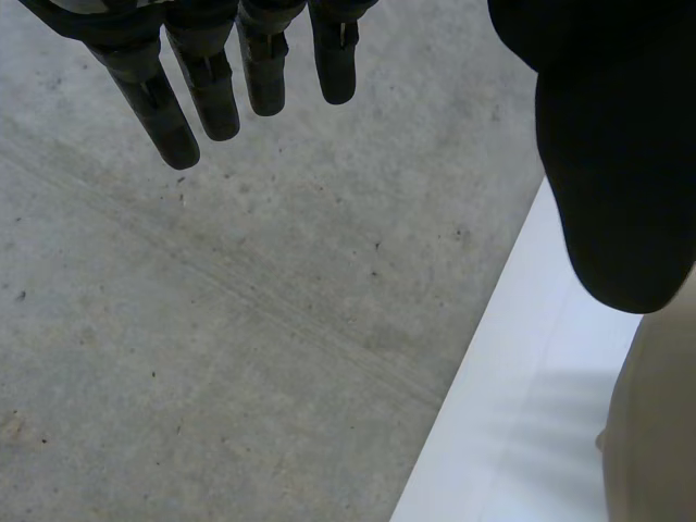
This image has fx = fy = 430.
viewer distance to the point at (71,135) ... 52.7 cm.
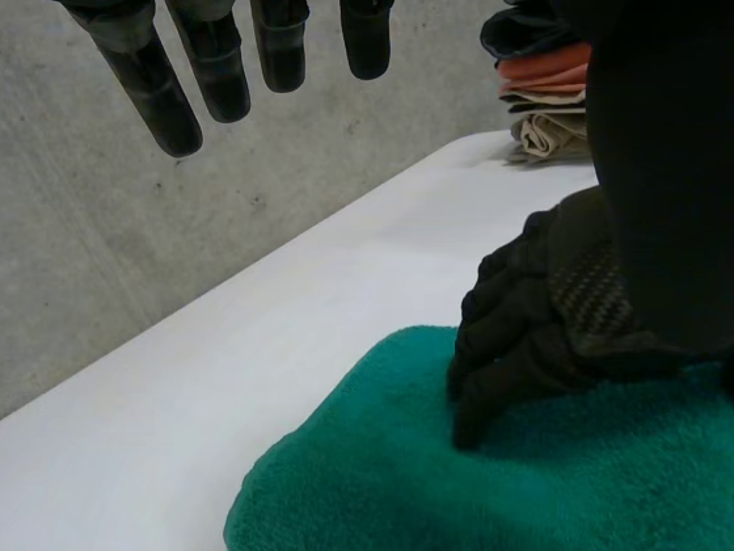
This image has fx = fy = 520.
viewer distance to the point at (5,72) ... 55.0 cm.
